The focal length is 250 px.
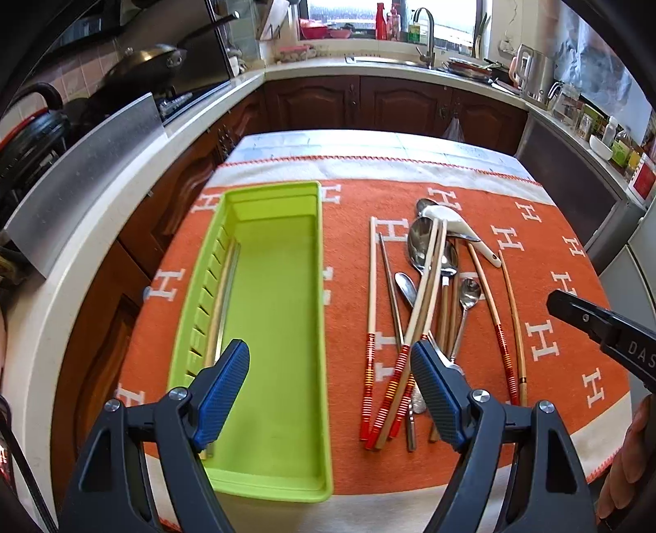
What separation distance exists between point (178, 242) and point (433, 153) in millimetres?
466

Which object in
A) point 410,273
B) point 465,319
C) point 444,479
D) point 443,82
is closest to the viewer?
point 444,479

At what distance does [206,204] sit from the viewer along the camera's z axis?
335 mm

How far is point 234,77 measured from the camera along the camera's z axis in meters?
0.647

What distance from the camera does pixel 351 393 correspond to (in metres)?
0.187

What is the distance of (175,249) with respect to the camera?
0.939 ft

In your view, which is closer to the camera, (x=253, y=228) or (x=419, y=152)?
(x=253, y=228)

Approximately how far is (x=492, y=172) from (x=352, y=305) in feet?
1.327

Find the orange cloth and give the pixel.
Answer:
[554, 230]

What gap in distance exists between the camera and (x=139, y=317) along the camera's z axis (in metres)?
0.229

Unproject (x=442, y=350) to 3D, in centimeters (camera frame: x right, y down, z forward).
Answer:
(10.0, 6.2, 19.5)

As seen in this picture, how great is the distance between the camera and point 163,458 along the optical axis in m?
0.043

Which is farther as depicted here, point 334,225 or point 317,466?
point 334,225

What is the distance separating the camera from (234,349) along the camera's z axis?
0.322 feet

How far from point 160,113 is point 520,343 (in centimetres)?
73.5

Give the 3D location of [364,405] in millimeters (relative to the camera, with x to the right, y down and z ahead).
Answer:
(30, 99, 179)

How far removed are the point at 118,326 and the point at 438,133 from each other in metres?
1.151

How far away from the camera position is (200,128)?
0.384 metres
